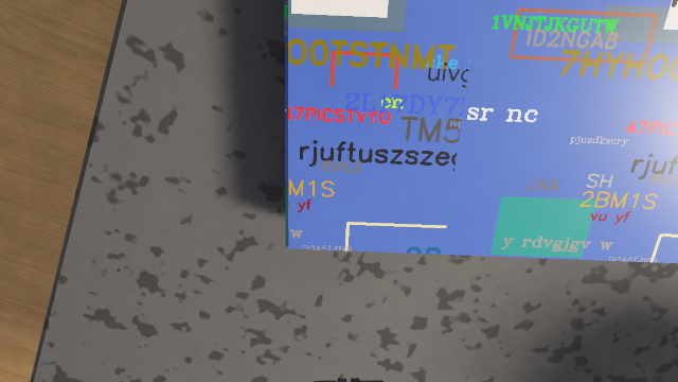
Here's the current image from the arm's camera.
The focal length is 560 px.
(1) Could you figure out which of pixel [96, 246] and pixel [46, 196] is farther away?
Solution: pixel [46, 196]
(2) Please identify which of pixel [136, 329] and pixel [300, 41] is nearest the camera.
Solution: pixel [300, 41]
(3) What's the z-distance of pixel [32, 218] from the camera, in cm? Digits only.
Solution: 96.9
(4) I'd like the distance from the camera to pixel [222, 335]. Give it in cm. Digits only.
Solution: 21.1
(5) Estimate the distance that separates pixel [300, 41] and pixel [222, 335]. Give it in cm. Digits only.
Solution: 12.0
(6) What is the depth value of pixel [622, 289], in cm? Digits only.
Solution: 20.0
